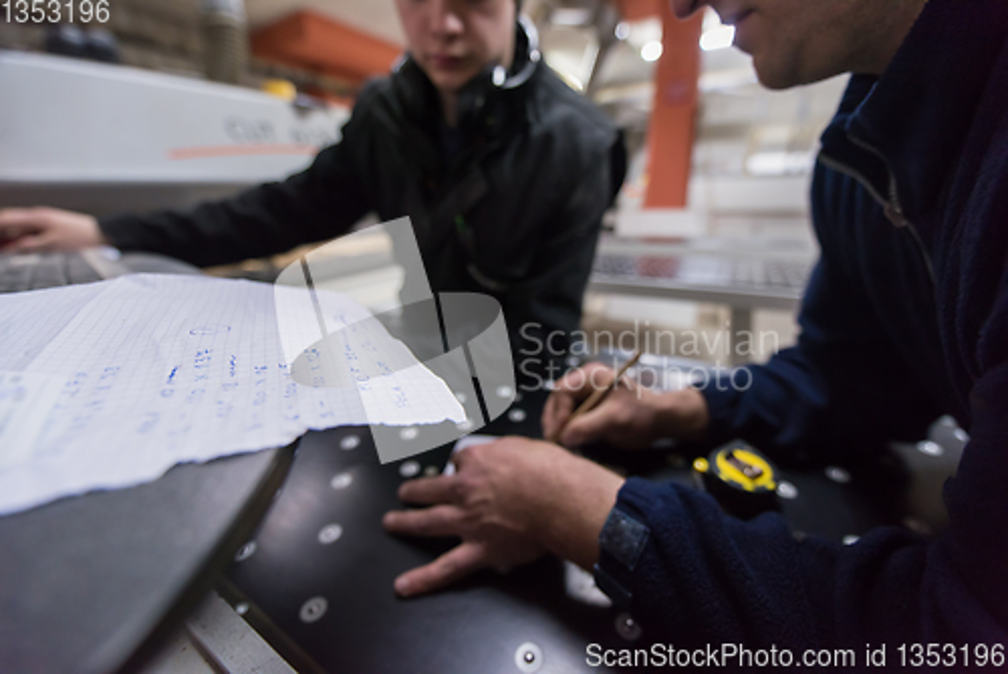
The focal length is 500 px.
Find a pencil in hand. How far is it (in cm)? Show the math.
Pixel: (595, 398)
Opposite edges: (547, 440), (640, 354)
Size in pixels = √((640 - 547)² + (440 - 354)²) = 127 px
Actual size ≈ 11.6 cm
Distance = focal length · actual size / size in pixels = 500 · 11.6 / 127 = 45.7 cm
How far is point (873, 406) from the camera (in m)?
0.49
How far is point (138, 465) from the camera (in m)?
0.22
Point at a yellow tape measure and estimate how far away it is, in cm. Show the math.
Pixel: (738, 479)
Opposite edges: (698, 459), (777, 503)
Size in pixels = √((777 - 698)² + (503 - 459)²) = 90 px
Actual size ≈ 7.6 cm
Distance = focal length · actual size / size in pixels = 500 · 7.6 / 90 = 42.2 cm
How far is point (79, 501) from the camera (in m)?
0.21
